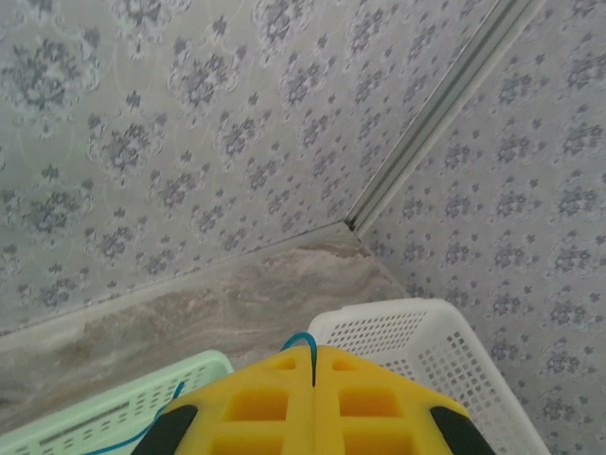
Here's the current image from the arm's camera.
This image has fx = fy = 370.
Is the spot at pixel [489, 398] set back farther from the camera than the spot at pixel [287, 31]?
(A) Yes
(B) No
A
What's the distance between the spot at pixel [283, 221] and the spot at pixel [489, 398]?
(A) 39 cm
(B) 20 cm
A
Please determine how far apart the spot at pixel [181, 36] and the spot at pixel [287, 31] are.
(A) 10 cm
(B) 5 cm
A
